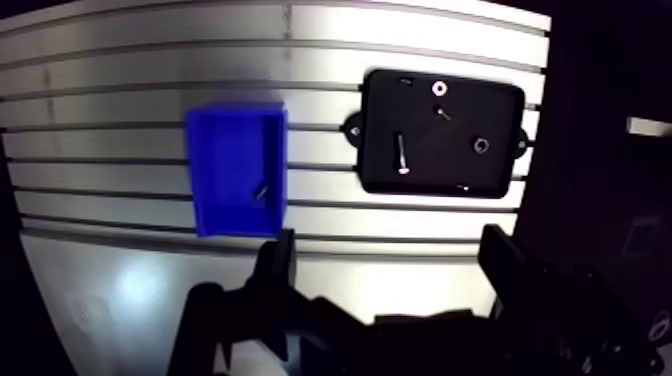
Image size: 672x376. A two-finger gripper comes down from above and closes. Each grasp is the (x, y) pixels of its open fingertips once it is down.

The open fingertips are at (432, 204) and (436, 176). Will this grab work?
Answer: Yes

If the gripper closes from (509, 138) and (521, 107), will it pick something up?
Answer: No

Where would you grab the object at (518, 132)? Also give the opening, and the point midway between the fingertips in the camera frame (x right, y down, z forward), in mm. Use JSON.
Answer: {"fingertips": [[448, 89], [450, 66]], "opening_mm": 28, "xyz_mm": [152, -135, 425]}

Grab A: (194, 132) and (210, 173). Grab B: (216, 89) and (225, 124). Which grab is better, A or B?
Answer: B

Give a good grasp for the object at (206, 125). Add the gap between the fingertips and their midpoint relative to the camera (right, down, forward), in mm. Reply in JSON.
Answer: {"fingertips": [[181, 168], [226, 172]], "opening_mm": 56, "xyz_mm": [-136, -25, 428]}

